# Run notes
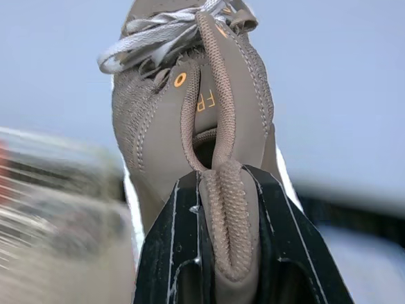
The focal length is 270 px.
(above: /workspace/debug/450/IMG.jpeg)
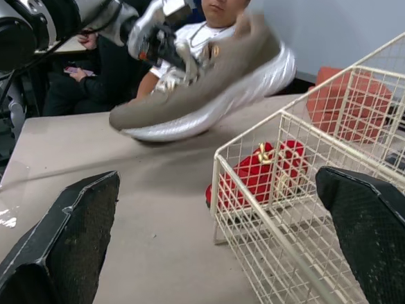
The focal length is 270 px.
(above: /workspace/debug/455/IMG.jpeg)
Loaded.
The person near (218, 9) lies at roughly 0.803 metres from the camera.
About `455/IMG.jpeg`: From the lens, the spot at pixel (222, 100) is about 0.357 metres away.
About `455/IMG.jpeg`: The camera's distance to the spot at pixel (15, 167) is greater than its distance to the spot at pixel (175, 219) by 0.096 metres.
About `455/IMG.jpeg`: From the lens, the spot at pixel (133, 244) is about 0.284 metres away.
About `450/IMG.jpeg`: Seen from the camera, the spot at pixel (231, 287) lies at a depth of 0.061 metres.
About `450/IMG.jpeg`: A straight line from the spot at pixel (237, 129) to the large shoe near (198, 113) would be 0.018 metres long.
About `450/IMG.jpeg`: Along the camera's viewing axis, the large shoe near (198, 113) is 0.104 metres out.
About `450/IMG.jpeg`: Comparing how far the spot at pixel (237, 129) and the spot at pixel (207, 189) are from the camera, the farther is the spot at pixel (237, 129).
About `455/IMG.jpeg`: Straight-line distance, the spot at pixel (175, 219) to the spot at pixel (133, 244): 0.057 metres.
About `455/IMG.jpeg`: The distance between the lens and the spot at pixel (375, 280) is 0.071 metres.
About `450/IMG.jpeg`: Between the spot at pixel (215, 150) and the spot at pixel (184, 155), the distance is 0.014 metres.
